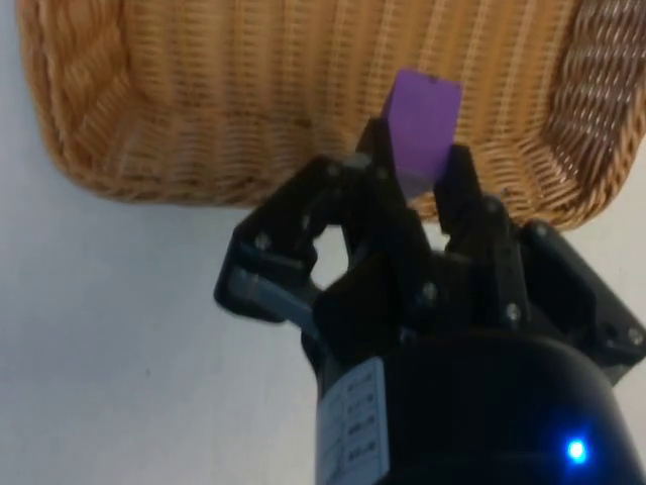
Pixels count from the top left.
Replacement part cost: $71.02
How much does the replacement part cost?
$71.02

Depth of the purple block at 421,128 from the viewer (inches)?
That's 8.7 inches.

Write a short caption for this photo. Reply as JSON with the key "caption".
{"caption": "A robot gripper holding a small object by a wicker basket"}

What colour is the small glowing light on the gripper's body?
Blue

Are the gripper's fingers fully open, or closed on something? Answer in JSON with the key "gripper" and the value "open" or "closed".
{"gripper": "closed"}

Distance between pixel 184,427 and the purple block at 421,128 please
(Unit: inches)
Best guess: 12.9 inches.

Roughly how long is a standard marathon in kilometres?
About 42.2 km

